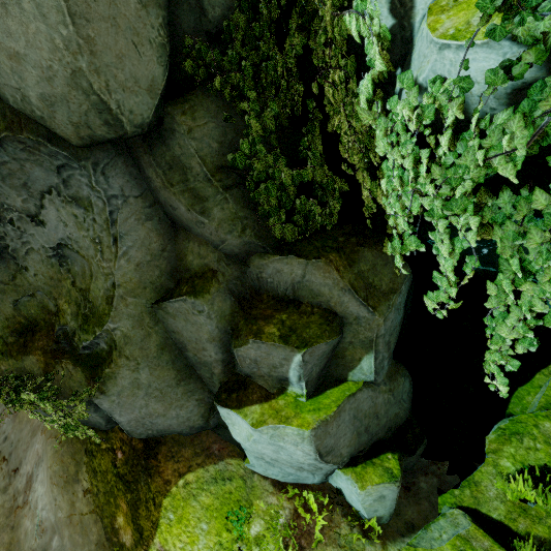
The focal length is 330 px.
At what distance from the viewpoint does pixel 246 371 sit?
572 centimetres

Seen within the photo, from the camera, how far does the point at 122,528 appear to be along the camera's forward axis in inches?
260

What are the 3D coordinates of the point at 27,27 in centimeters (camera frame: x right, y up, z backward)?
(-262, 261, -341)

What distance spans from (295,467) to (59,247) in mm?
5824

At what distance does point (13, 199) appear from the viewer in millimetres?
5259

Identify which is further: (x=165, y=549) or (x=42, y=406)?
(x=165, y=549)

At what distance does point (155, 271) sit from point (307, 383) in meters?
3.21

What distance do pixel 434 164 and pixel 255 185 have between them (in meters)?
2.86

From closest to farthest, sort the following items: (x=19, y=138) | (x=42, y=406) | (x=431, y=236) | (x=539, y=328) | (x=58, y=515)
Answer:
(x=431, y=236) < (x=19, y=138) < (x=42, y=406) < (x=58, y=515) < (x=539, y=328)

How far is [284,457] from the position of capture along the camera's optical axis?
18.5ft

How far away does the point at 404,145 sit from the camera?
3127 millimetres

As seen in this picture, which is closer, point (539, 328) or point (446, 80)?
point (446, 80)

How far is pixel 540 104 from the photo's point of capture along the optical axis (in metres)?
2.42

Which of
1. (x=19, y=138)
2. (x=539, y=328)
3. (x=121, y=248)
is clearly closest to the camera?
(x=19, y=138)

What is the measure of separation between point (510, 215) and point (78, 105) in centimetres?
495

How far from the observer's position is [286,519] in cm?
618

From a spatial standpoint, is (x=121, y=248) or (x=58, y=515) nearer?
(x=121, y=248)

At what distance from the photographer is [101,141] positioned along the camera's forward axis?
4.52 meters

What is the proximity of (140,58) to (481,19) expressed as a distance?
141 inches

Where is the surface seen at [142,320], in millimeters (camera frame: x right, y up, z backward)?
(-2383, -813, -5771)

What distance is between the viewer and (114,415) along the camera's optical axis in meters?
6.14

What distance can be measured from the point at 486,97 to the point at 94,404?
719 cm

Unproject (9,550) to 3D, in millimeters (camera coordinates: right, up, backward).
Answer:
(-6354, -6569, -7526)
